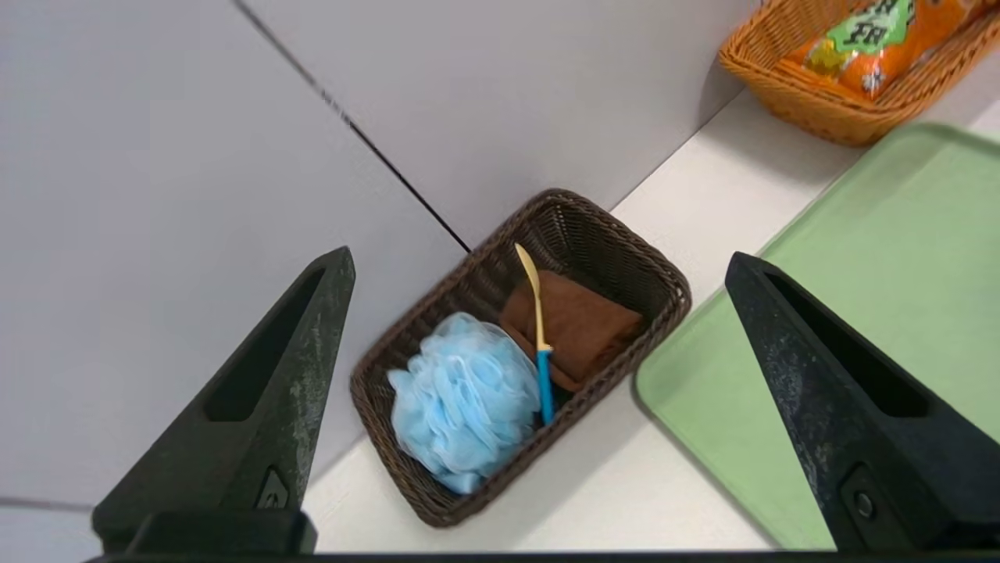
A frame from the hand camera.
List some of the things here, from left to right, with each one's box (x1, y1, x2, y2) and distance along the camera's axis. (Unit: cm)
- dark brown wicker basket: [351, 190, 691, 527]; 52.7 cm
- brown folded cloth: [499, 271, 642, 393]; 45.5 cm
- green tray: [636, 124, 1000, 549]; 43.8 cm
- light brown wicker basket: [720, 0, 1000, 145]; 53.5 cm
- orange snack bag: [778, 0, 1000, 100]; 46.8 cm

